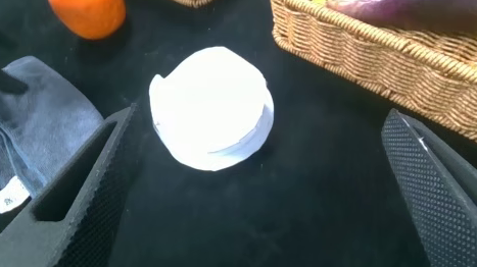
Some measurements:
**Question:** Estimate depth: the roll seen at [209, 106]. Use cm.
**Answer:** The roll seen at [209, 106] sits about 27.2 cm away.

**Question:** For a two-finger grasp, how wide is the roll seen at [209, 106]? Use cm.
**Answer:** Looks like 9.9 cm.

